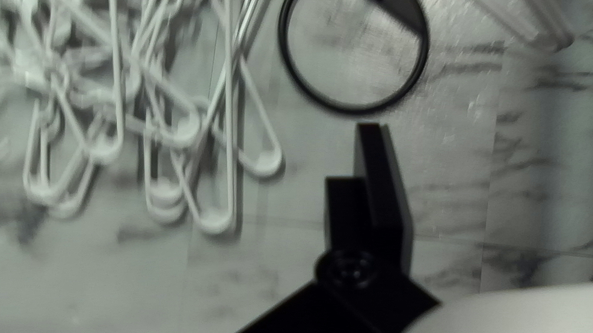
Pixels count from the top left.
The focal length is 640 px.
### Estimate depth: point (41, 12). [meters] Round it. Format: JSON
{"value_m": 0.57}

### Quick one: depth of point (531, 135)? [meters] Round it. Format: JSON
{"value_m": 0.68}

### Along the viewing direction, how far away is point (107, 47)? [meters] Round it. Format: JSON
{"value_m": 0.58}

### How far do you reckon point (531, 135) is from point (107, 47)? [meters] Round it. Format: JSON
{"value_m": 0.44}

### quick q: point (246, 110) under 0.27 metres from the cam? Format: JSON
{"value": false}

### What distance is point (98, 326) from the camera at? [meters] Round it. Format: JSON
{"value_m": 0.59}

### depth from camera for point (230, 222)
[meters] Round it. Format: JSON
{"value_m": 0.62}

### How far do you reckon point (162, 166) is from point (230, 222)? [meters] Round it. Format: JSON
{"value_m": 0.08}

